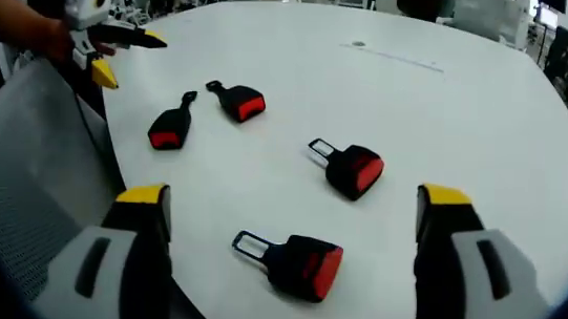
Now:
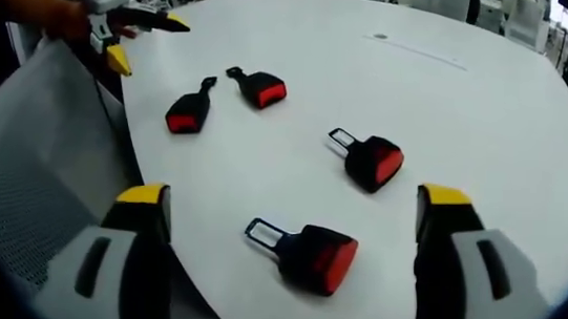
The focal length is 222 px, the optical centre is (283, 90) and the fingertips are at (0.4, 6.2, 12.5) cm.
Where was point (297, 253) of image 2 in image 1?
[284, 263]
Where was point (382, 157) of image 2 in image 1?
[362, 166]
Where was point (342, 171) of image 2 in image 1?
[323, 181]
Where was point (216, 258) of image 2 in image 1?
[207, 271]
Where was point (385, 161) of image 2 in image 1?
[366, 169]
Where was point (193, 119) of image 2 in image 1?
[175, 134]
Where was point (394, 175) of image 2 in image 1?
[374, 183]
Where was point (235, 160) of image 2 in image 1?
[218, 174]
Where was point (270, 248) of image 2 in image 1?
[258, 259]
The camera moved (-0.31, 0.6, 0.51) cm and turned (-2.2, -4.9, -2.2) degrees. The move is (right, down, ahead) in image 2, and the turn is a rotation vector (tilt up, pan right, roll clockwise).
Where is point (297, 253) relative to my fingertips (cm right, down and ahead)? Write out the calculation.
In image 1: (284, 263)
Lens distortion: too large to triangulate
Depth ≈ 12.9 cm
Right of the camera ≈ 1.0 cm
Down from the camera ≈ 11.8 cm
From the fingertips = (right, down, depth) − fingertips = (1.0, 11.8, 12.9) − (0.4, 6.2, 12.5) = (0.6, 5.6, 0.4) cm
Is that point where the fingertips would close? no
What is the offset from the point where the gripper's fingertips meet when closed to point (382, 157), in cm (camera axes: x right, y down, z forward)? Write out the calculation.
In image 1: (362, 166)
Lens distortion: too large to triangulate
Depth ≈ 18.9 cm
Right of the camera ≈ 9.4 cm
Down from the camera ≈ 6.4 cm
From the fingertips = (right, down, depth) − fingertips = (9.4, 6.4, 18.9) − (0.4, 6.2, 12.5) = (9.0, 0.2, 6.4) cm
Is that point where the fingertips would close? no
